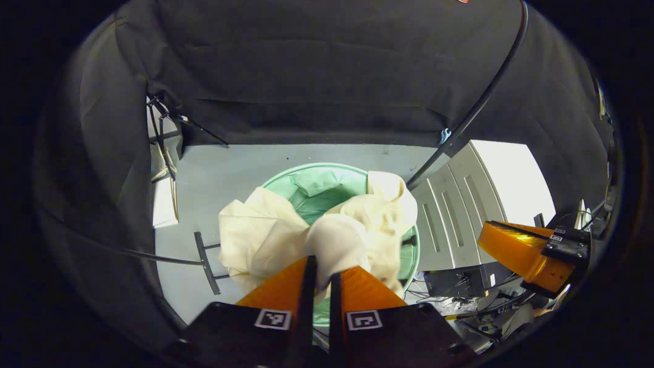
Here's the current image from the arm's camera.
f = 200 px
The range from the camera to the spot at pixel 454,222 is 59 cm.
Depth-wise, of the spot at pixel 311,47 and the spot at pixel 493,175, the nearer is the spot at pixel 493,175.
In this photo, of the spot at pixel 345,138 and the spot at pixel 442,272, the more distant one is the spot at pixel 345,138.
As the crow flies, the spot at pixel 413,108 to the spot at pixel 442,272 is 103 cm.
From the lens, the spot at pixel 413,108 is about 98 cm away.
